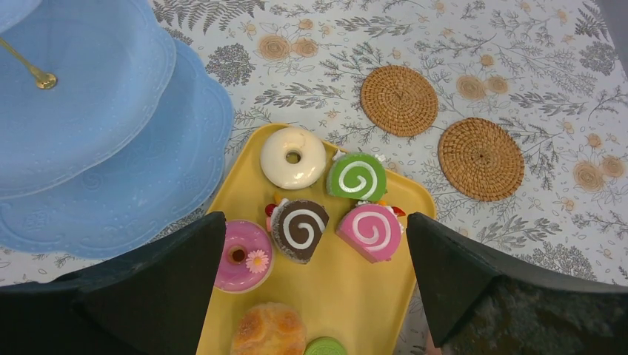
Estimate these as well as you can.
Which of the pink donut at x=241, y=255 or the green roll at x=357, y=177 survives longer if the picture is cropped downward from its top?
the pink donut
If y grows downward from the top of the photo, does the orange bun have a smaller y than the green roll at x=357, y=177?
no
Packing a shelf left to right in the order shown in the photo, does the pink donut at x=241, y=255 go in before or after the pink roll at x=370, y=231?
before
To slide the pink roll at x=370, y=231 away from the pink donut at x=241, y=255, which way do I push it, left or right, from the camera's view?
right
